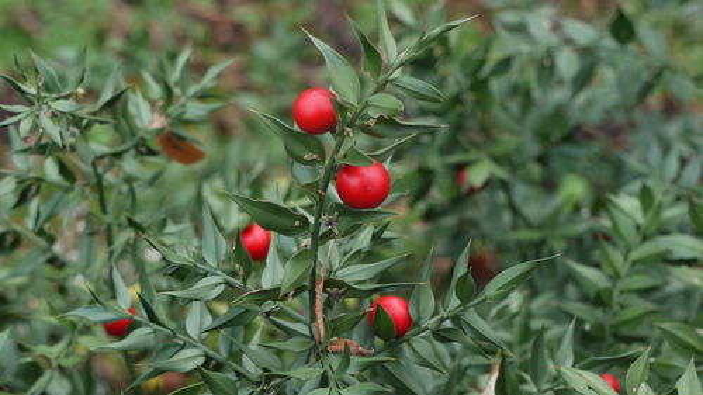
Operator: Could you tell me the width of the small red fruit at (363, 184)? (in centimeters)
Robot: Roughly 1.2 centimeters.
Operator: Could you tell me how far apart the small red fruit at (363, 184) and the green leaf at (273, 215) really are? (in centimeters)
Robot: Estimated: 2.2 centimeters.
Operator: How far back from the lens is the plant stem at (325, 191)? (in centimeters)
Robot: The camera is 27.0 centimeters from the plant stem at (325, 191).
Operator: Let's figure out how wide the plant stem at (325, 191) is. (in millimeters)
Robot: Roughly 2 millimeters.
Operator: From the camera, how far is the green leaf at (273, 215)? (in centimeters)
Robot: Roughly 27.4 centimeters from the viewpoint.
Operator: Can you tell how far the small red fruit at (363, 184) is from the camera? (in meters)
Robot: It's about 0.270 meters away.
